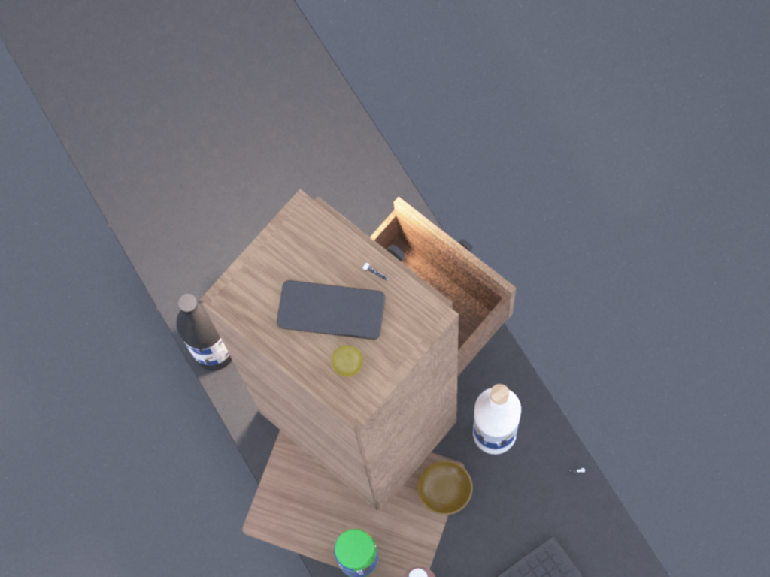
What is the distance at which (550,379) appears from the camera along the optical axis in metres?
3.691

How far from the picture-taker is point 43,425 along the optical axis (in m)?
3.707

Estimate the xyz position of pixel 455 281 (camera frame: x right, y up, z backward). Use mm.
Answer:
(119, 12, -2617)

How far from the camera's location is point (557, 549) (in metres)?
2.657

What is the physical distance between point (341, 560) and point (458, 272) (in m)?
0.512

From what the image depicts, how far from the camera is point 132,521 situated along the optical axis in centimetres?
363.1

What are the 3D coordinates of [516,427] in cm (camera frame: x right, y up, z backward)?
(22.0, -23.4, -259.8)

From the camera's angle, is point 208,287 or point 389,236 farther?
point 208,287

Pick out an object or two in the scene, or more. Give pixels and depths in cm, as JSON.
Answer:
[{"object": "bottle", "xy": [496, 419], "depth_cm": 252.1}]

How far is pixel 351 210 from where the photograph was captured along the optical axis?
2870mm

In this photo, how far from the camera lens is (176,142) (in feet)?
9.597

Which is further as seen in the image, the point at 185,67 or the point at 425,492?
the point at 185,67

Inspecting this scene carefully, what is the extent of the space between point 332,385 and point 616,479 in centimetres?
168.8

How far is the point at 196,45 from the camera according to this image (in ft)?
9.788

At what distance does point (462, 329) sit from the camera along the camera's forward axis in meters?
2.604

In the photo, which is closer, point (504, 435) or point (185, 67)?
point (504, 435)

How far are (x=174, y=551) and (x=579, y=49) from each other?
1601 mm

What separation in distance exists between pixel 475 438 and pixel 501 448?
0.167 feet
